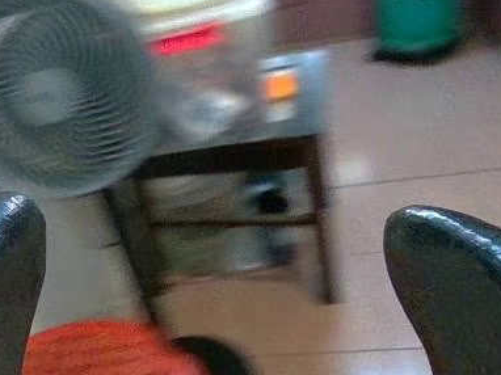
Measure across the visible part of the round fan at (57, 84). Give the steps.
Physical size: about 20.6 cm
Edge pixels: (1, 155), (117, 10)
Apparent size = sqrt((117 - 1)^2 + (155 - 10)^2) = 186 px
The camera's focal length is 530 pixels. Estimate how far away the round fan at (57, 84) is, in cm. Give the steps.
Distance = focal length * physical size / apparent size = 530 * 20.6 / 186 = 58.7 cm
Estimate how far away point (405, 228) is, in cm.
9.8
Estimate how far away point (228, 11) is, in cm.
76.4
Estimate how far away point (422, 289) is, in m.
0.092
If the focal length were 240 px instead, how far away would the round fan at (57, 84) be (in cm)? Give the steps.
Distance = focal length * physical size / apparent size = 240 * 20.6 / 186 = 26.6 cm
